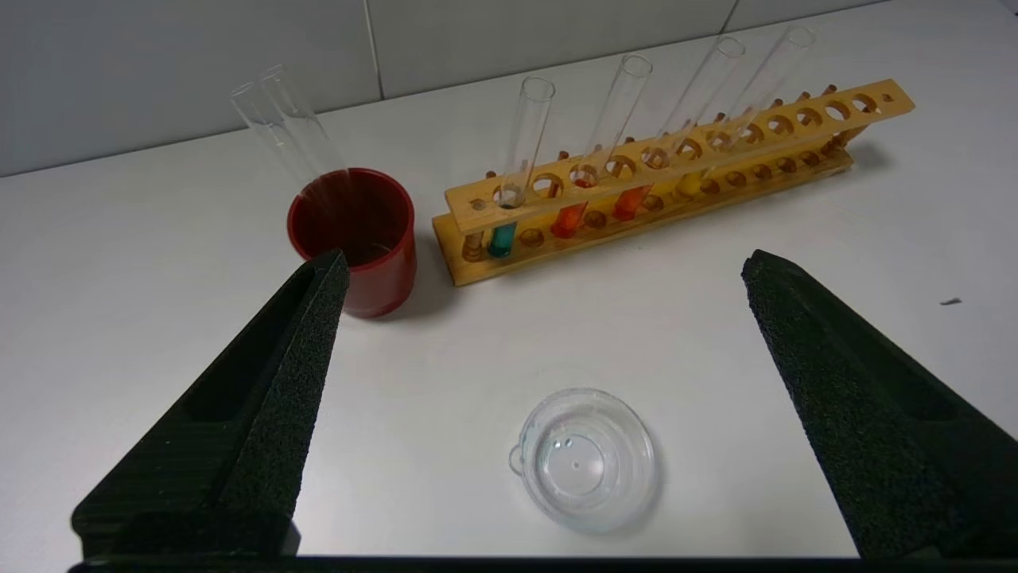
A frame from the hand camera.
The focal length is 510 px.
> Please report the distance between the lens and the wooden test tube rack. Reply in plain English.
Looks like 16.3in.
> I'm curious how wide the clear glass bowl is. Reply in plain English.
I'd say 3.8in.
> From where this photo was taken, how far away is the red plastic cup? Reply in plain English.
15.6in, roughly.
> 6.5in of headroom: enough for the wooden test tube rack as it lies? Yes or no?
yes
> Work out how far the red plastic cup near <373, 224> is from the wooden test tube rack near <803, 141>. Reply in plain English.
About 13.9in.
